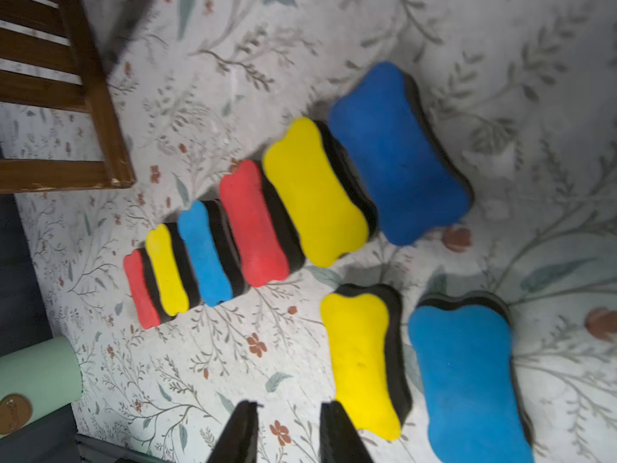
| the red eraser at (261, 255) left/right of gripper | left |
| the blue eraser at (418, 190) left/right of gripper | right |
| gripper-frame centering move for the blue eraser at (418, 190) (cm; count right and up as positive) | 5.2, 5.1 |
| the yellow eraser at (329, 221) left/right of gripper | right |
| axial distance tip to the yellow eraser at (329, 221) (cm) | 7.9 |
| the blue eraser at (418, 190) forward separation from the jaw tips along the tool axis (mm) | 58 |
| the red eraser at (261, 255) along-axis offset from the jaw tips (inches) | 3.9 |
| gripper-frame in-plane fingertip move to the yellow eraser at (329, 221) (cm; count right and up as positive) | 1.8, 3.0 |
